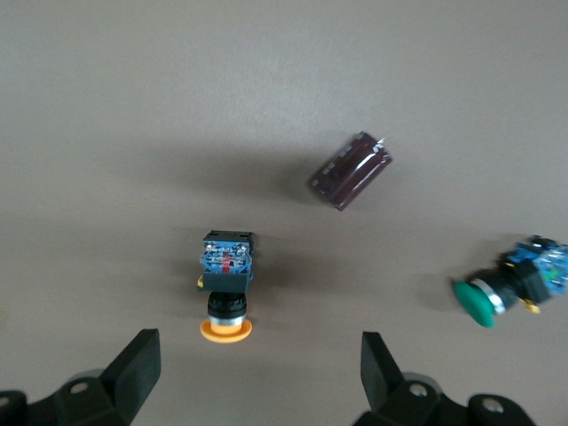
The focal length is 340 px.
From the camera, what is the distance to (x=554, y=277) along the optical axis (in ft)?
0.813

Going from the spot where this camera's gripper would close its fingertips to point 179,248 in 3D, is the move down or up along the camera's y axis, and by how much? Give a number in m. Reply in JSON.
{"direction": "up", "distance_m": 0.032}

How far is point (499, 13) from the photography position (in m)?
0.235

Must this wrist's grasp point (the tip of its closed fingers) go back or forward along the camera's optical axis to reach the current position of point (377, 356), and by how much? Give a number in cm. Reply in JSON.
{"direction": "back", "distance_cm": 3.9}

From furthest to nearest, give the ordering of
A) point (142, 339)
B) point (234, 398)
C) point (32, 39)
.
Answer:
point (234, 398), point (32, 39), point (142, 339)

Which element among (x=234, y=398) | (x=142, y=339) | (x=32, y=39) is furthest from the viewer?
(x=234, y=398)

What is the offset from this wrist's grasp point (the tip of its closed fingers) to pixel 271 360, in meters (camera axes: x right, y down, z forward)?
(-0.002, 0.066, 0.130)

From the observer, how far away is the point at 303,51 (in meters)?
0.240

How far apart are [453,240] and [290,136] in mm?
152

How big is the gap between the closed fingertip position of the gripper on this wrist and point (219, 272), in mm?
92

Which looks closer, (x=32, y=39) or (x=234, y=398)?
(x=32, y=39)

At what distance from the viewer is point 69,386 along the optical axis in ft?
0.346

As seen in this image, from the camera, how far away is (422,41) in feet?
0.784

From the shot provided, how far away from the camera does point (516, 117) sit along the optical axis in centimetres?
25.0

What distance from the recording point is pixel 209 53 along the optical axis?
241 mm

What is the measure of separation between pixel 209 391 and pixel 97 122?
0.241m

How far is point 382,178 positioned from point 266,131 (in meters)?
0.094

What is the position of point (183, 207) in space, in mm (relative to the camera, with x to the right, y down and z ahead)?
(-79, -6, 265)

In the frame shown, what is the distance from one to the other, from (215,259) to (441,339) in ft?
0.662

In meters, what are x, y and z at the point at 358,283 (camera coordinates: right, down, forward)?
(0.059, 0.056, 0.278)

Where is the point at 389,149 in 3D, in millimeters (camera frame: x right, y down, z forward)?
(76, -48, 255)

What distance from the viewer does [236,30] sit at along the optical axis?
237mm

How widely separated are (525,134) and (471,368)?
0.199 meters

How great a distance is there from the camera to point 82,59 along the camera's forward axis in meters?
0.241

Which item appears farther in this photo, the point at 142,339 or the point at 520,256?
the point at 520,256

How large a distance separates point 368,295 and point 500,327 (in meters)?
0.117

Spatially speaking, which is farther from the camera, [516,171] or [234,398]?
[234,398]
